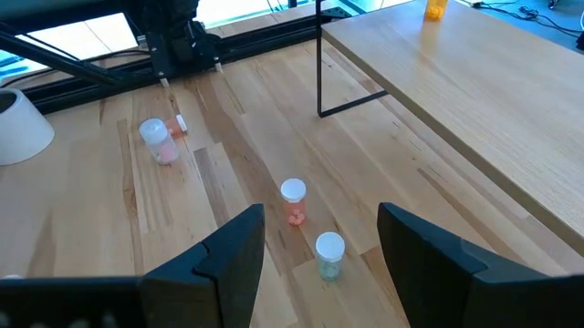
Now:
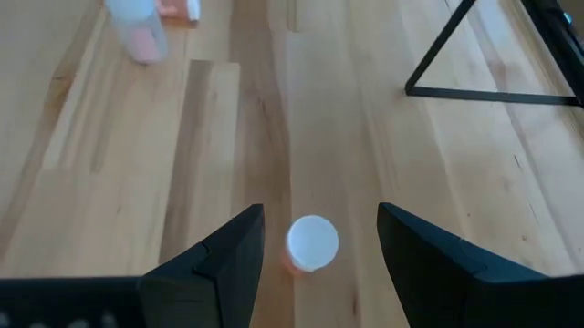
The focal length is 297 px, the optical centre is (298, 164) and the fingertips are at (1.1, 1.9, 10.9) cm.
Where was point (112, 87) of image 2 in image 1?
[157, 182]
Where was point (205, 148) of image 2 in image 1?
[223, 191]
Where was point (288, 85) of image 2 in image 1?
[253, 141]
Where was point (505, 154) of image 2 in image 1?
[388, 123]
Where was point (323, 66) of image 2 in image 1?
[268, 123]
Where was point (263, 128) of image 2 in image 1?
[249, 167]
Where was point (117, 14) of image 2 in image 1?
[149, 143]
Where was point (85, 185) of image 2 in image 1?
[167, 233]
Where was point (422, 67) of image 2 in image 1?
[319, 99]
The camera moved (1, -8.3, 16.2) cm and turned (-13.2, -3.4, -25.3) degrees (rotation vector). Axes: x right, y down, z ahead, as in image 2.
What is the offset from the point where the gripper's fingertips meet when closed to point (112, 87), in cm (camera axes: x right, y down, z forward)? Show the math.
Match in image 1: (157, 182)
Lens distortion: small
With the camera's turn undone = (157, 182) rotated by (13.2, 3.4, 25.3) degrees = (194, 56)
Parallax in x = 194 - 112 = 82 px
Pixels from centre = 194 - 298 = -104 px
Depth = (focal length * move right - pixels from centre * move ahead) / parallax = (297 * 1 - (-104) * 16.2) / 82 = (297 - (-1684.8)) / 82 = 1981.8 / 82 = 24.2 cm
Right of the camera: about -15.4 cm
Down from the camera: about -6.4 cm
From the fingertips = (right, down, depth) - fingertips = (-15.4, -6.4, 24.2) - (1.1, 1.9, 10.9) = (-16.5, -8.3, 13.3) cm
If I closed now, would that point be between the fingertips? no
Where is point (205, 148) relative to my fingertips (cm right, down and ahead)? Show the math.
Match in image 1: (223, 191)
Lens distortion: small
With the camera's turn undone = (223, 191) rotated by (13.2, 3.4, 25.3) degrees = (251, 93)
Parallax in y = 93 - 148 = -55 px
Pixels from centre = 93 - 164 = -71 px
Depth = (focal length * move down - pixels from centre * move ahead) / parallax = (297 * (-8.3) - (-71) * 16.2) / (-55) = (-2465.1 - (-1150.2)) / (-55) = -1314.9 / (-55) = 23.9 cm
Right of the camera = (x - centre x) * depth / focal length = (205 - 298) * 23.9 / 297 = -7.5 cm
Down from the camera = (y - centre y) * depth / focal length = (148 - 164) * 23.9 / 297 = -1.3 cm
From the fingertips = (right, down, depth) - fingertips = (-7.5, -1.3, 23.9) - (1.1, 1.9, 10.9) = (-8.6, -3.2, 13.0) cm
If I closed now, would that point be between the fingertips? no
